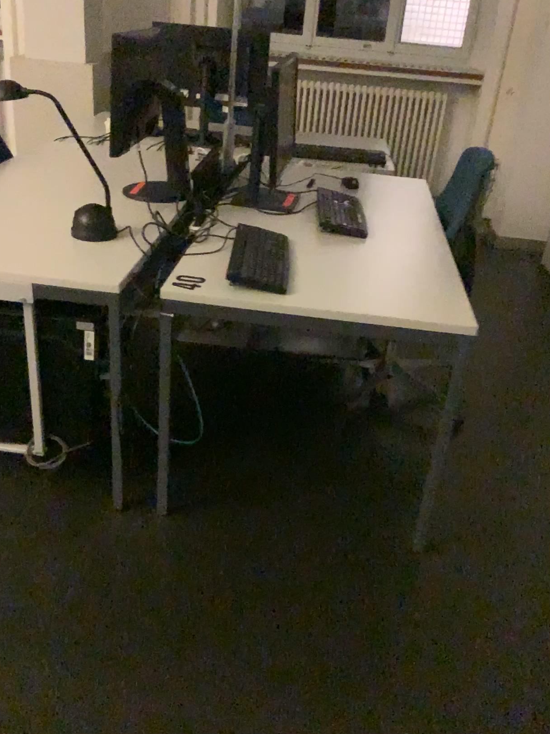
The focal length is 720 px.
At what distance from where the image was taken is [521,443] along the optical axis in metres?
2.72

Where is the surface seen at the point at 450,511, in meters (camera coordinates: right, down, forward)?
(0.56, 0.46, 2.32)

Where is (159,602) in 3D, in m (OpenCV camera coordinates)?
(-0.30, 0.61, 1.86)

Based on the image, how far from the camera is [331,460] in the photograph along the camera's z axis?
8.28 ft

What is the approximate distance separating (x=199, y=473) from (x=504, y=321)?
209cm

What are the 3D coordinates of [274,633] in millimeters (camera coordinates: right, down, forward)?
(-2, 666, 1807)

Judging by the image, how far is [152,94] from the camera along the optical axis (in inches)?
91.8

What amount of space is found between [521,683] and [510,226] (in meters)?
3.70

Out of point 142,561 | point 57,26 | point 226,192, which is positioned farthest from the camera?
point 57,26

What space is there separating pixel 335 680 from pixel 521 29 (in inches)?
164

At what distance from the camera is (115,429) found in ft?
6.67

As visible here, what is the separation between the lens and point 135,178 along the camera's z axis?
2.81 metres

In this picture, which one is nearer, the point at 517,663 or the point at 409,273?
the point at 517,663

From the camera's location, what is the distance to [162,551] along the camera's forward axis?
6.67ft

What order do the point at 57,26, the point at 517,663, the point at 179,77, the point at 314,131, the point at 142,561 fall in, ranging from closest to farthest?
the point at 517,663
the point at 142,561
the point at 179,77
the point at 57,26
the point at 314,131

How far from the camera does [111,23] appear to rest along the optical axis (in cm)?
462

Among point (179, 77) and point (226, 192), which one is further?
point (179, 77)

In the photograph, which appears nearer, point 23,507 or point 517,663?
point 517,663

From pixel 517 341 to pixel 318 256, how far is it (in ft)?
5.78

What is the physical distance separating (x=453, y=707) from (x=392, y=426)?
1.22 metres

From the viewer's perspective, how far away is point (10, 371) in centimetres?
203

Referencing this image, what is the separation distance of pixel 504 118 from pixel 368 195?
2271 millimetres

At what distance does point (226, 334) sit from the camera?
3104 mm
